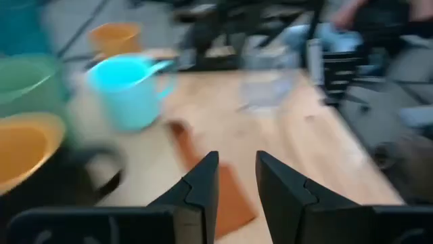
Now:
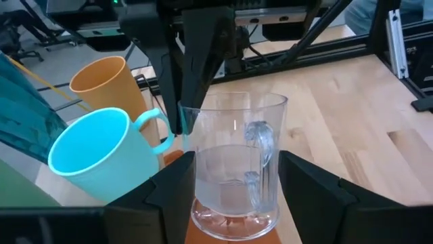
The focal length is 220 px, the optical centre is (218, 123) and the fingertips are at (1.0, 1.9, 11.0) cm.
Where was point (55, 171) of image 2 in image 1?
[95, 88]
